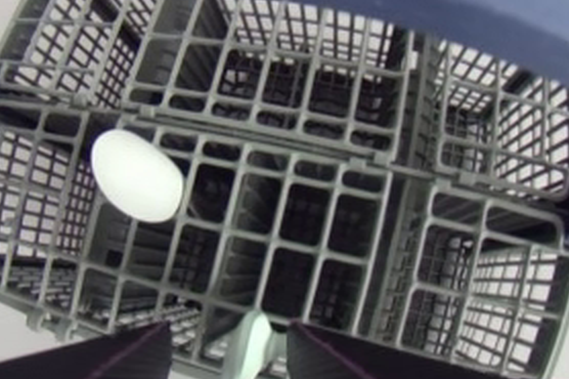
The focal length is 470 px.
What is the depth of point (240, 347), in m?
0.11
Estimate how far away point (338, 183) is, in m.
0.13
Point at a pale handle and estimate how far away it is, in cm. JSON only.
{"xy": [252, 357], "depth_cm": 11.5}
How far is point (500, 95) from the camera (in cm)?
12.7
